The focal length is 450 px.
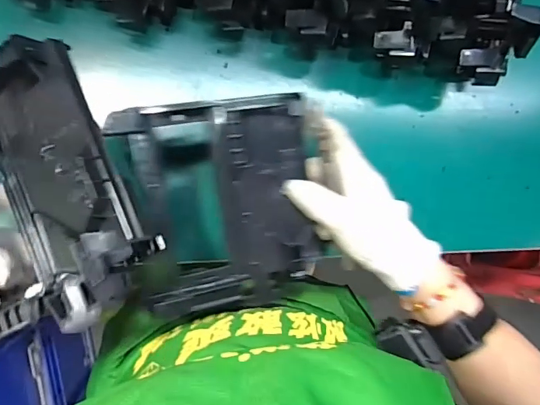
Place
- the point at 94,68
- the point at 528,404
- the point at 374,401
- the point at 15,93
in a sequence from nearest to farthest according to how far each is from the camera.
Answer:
the point at 374,401
the point at 15,93
the point at 528,404
the point at 94,68

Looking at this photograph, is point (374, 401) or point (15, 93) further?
point (15, 93)

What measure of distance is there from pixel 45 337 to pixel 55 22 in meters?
0.736

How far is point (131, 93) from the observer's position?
0.459m

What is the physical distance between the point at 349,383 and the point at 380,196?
17.4 cm

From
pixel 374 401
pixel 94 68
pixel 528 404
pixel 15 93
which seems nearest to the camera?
pixel 374 401

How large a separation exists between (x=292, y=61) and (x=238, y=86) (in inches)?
2.57

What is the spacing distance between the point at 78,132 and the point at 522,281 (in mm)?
941

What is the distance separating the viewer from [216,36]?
0.459 m

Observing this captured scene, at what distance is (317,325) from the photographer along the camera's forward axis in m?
0.412

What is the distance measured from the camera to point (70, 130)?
0.947ft

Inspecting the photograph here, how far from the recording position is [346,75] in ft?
1.634

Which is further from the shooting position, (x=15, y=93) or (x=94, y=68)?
(x=94, y=68)

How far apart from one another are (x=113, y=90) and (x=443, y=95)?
0.377 meters

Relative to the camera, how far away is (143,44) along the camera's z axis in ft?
1.496

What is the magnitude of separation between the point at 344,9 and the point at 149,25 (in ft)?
0.653

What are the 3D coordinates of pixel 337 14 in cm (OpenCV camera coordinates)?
(5.8, -16.2, 38.7)

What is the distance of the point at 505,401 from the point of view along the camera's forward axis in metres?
0.369

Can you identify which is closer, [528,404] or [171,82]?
[528,404]

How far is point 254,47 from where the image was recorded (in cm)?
47.2

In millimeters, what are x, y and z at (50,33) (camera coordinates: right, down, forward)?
(-218, -167, 445)

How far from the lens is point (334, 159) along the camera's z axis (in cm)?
38.1

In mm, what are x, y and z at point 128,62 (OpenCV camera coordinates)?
(-144, -142, 456)
